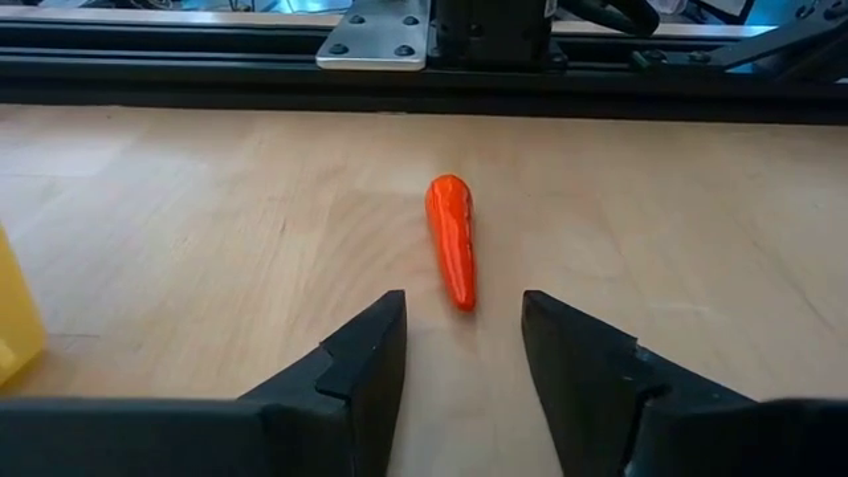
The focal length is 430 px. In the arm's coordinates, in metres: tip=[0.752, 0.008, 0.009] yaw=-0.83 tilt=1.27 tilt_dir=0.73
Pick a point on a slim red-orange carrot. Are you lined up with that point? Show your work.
Slim red-orange carrot: at (452, 241)
Spot straight below the gripper: (465, 341)
Error right in the image ~ -0.003 m
Error up in the image ~ 0.025 m
Image right, in the arm's axes = (cos(yaw), sin(yaw)) = (cos(-0.83), sin(-0.83)) = (0.675, -0.738)
Image up, in the arm's axes = (-sin(yaw), cos(yaw)) = (0.738, 0.675)
Move = error right * image right + error up * image up = -0.003 * (0.675, -0.738) + 0.025 * (0.738, 0.675) = (0.016, 0.019) m
New position = tip + move = (0.752, 0.008) + (0.016, 0.019) = (0.768, 0.027) m
Length of the move = sqrt(0.016**2 + 0.019**2) = 0.025 m
Lined up (within 0.02 m)? 0.025 >= 0.02, so no
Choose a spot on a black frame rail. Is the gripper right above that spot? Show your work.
Black frame rail: at (396, 90)
Spot straight below the gripper: (465, 341)
Error right in the image ~ -0.025 m
Error up in the image ~ 0.124 m
Image right, in the arm's axes = (cos(yaw), sin(yaw)) = (cos(-0.83), sin(-0.83)) = (0.675, -0.738)
Image up, in the arm's axes = (-sin(yaw), cos(yaw)) = (0.738, 0.675)
Move = error right * image right + error up * image up = -0.025 * (0.675, -0.738) + 0.124 * (0.738, 0.675) = (0.075, 0.102) m
New position = tip + move = (0.752, 0.008) + (0.075, 0.102) = (0.827, 0.110) m
Length of the move = sqrt(0.075**2 + 0.102**2) = 0.127 m
Lined up (within 0.02 m)? 0.127 >= 0.02, so no
